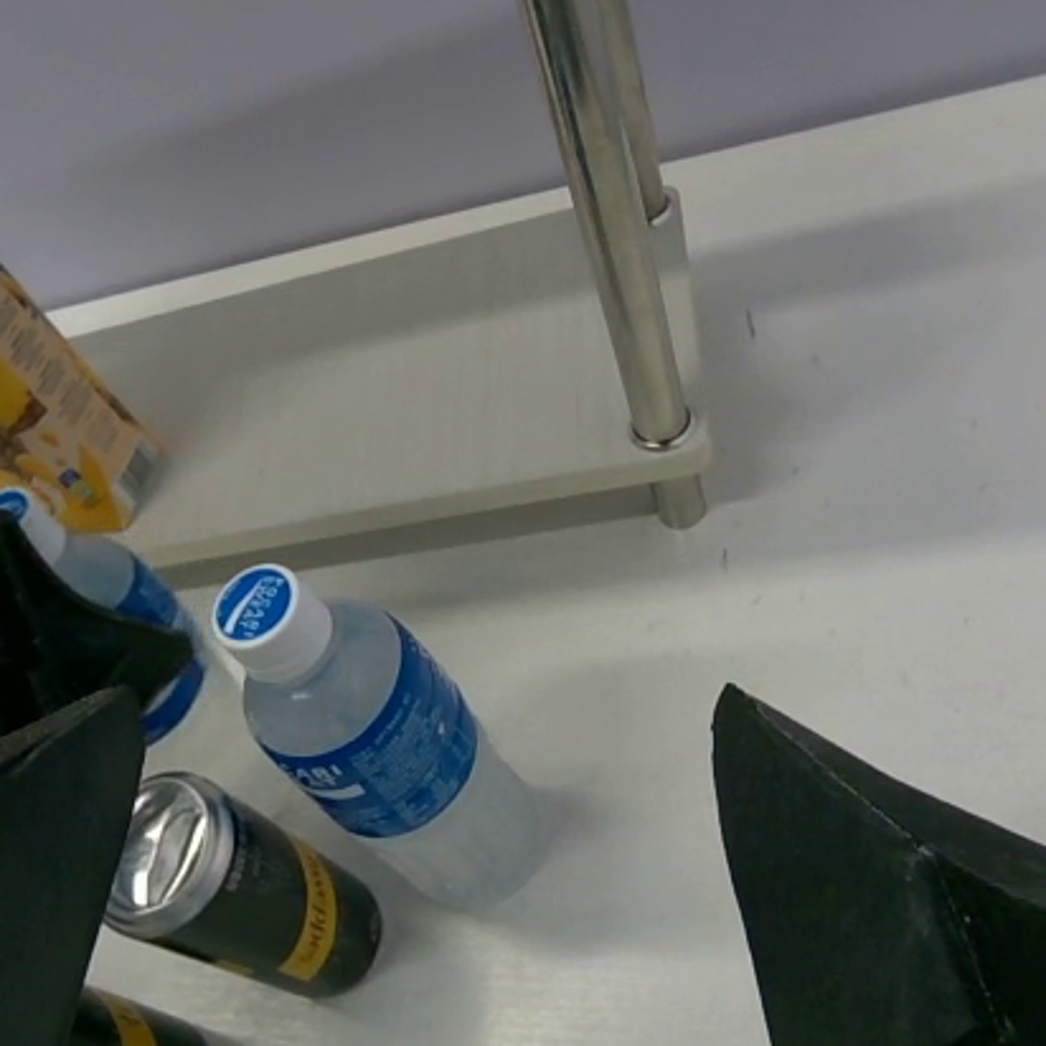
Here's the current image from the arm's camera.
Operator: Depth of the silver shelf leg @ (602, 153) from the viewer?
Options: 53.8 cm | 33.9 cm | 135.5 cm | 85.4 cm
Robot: 33.9 cm
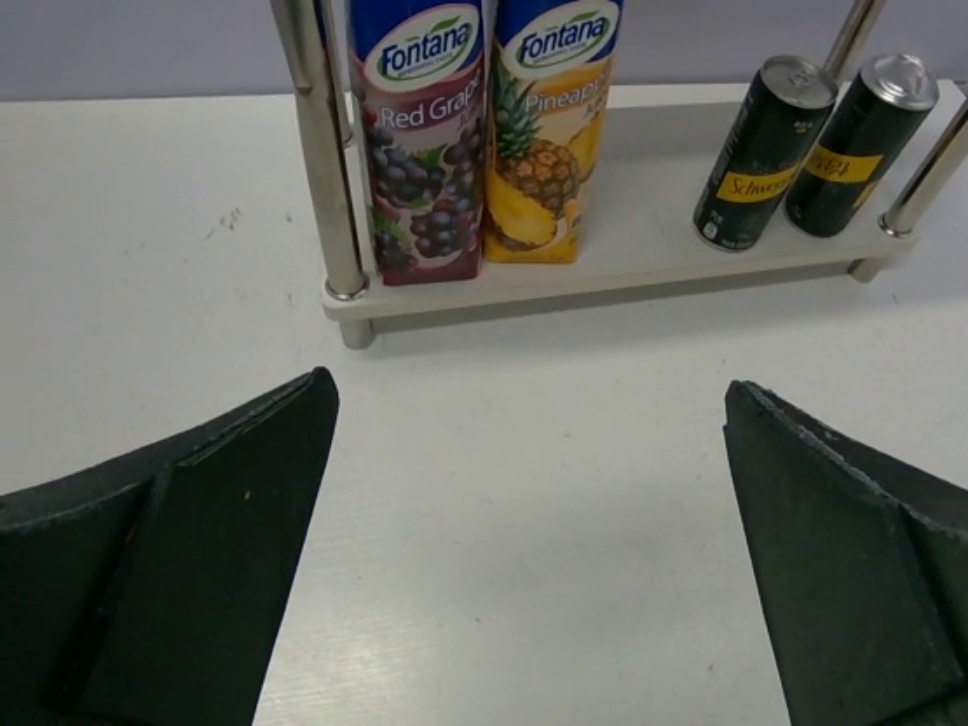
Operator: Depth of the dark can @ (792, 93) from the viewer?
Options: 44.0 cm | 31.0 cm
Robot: 44.0 cm
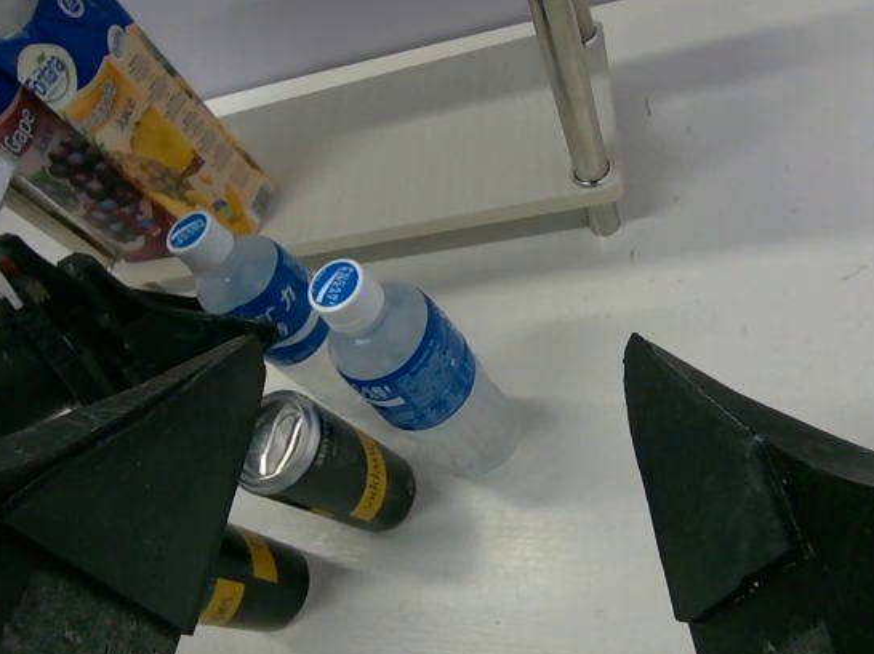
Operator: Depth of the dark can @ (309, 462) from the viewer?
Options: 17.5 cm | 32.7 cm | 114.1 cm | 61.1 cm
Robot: 32.7 cm
